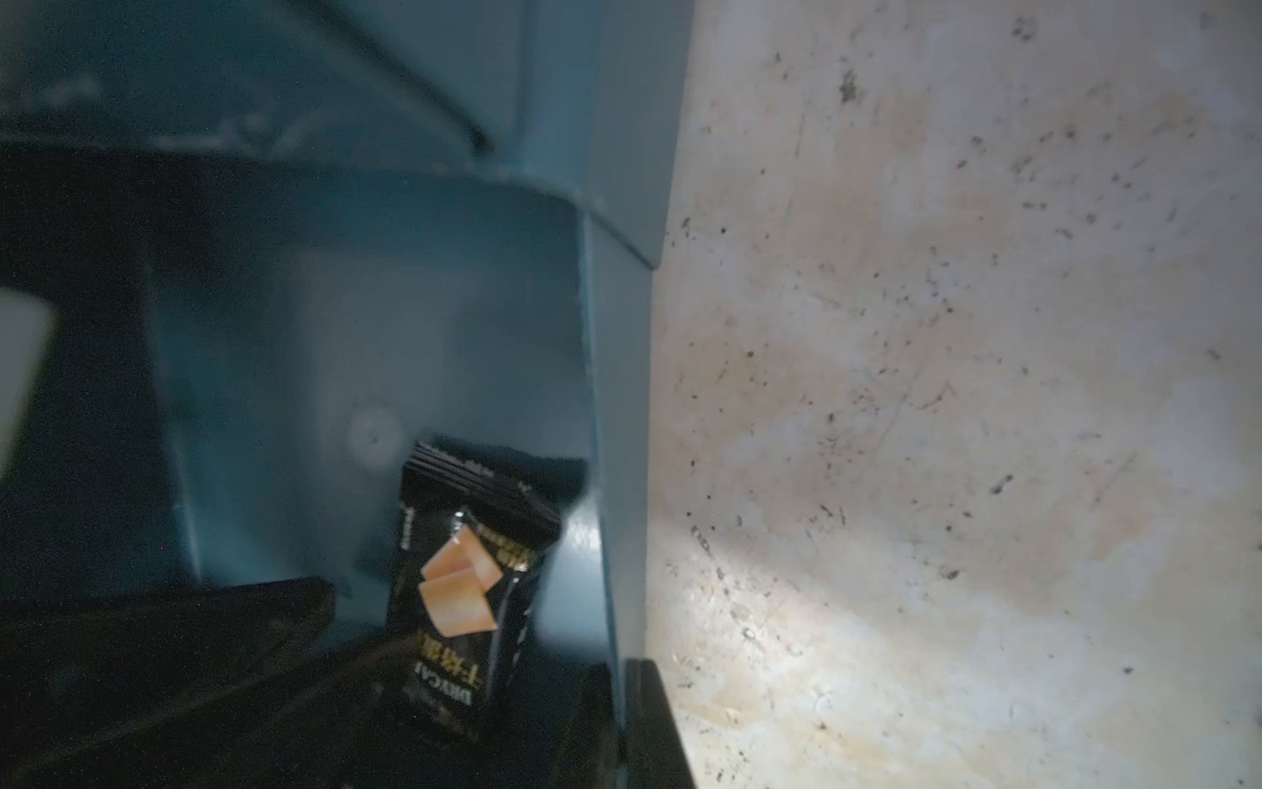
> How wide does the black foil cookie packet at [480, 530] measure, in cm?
About 4.3 centimeters.
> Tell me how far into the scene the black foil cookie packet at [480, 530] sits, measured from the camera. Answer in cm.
12.9 centimeters or so.
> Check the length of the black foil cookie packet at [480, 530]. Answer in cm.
It's 8.0 centimeters long.
